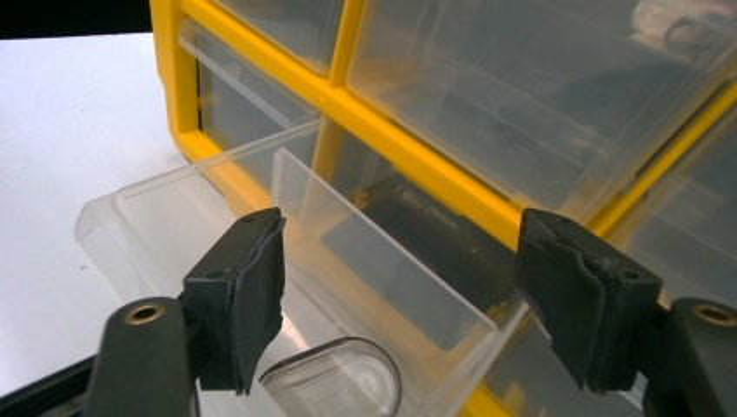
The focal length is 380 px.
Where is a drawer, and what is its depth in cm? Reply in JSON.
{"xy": [541, 86], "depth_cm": 11.9}
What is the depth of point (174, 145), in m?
0.294
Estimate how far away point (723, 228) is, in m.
0.103
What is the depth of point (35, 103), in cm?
28.9
